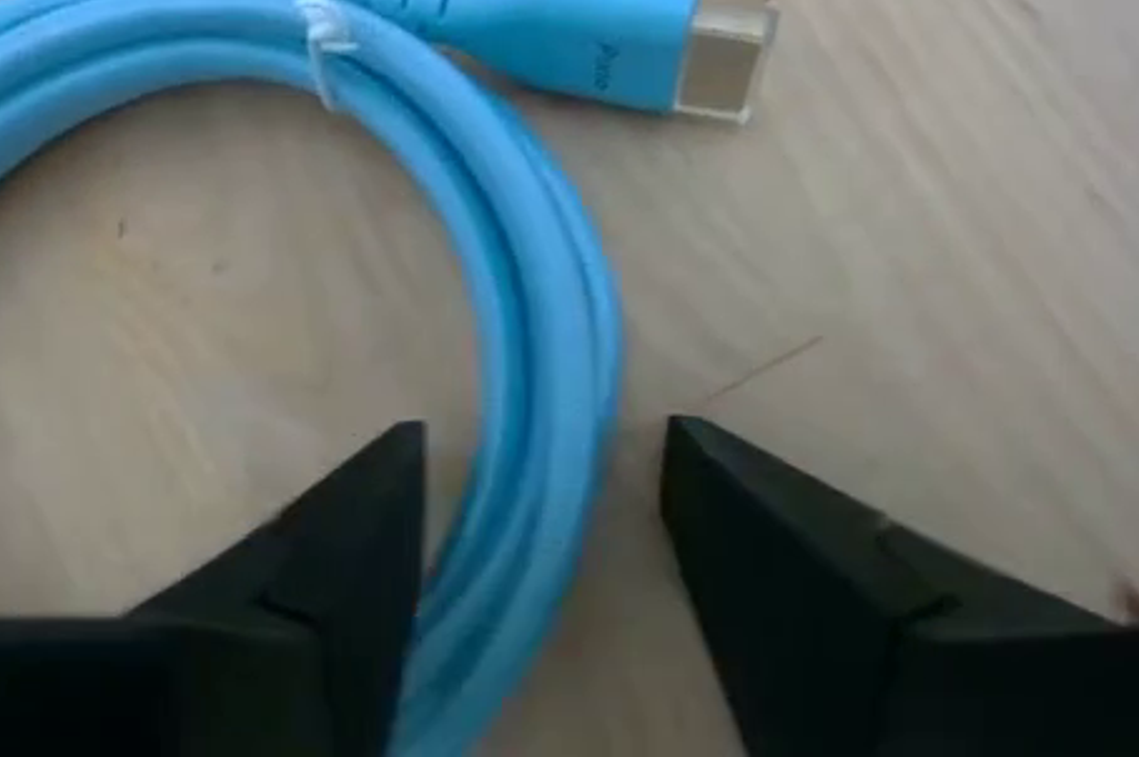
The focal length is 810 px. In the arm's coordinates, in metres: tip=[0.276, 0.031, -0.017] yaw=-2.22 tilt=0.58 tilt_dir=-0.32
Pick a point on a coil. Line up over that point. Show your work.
Coil: at (535, 480)
Going straight down, the gripper lands at: (544, 449)
Offset right in the picture ≈ 0.000 m
Offset up in the picture ≈ -0.004 m
Picture right, in the arm's axes = (cos(yaw), sin(yaw)) = (cos(-2.22), sin(-2.22)) = (-0.605, -0.797)
Picture up, in the arm's axes = (-sin(yaw), cos(yaw)) = (0.797, -0.605)
Move = offset right × picture right + offset up × picture up = 0.000 × (-0.605, -0.797) + (-0.004) × (0.797, -0.605) = (-0.003, 0.002) m
Target = tip + move = (0.276, 0.031) + (-0.003, 0.002) = (0.273, 0.033) m
Distance to move = √((-0.003)² + 0.002²) = 0.004 m
Lined up before moving (within 0.02 m)? 0.004 < 0.02, so yes
